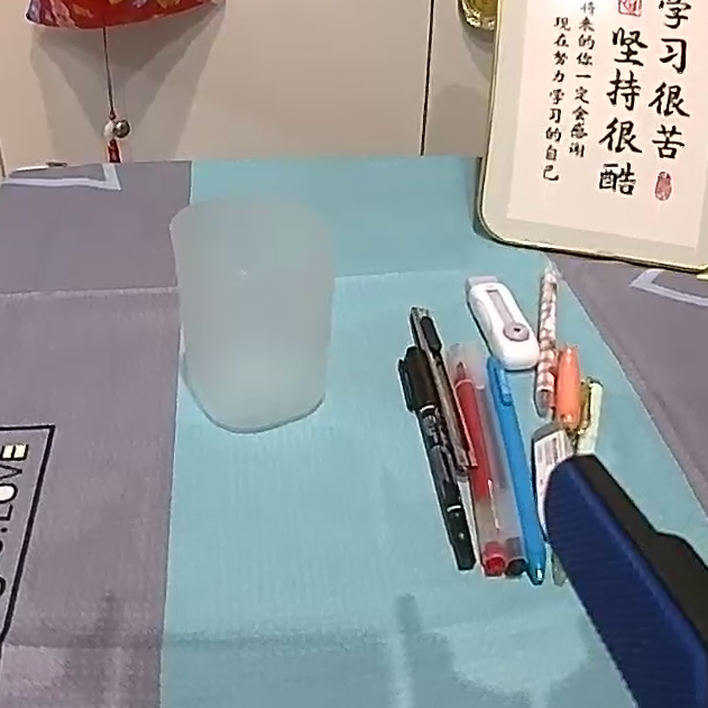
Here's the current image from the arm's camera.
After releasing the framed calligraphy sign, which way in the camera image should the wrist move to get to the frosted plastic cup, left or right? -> Left.
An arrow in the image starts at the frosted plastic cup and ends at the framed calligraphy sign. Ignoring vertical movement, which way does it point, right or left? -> Right.
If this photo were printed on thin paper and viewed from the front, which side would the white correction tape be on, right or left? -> Right.
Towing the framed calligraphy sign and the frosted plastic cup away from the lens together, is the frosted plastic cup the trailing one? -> Yes.
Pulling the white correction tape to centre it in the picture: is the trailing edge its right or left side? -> Right.
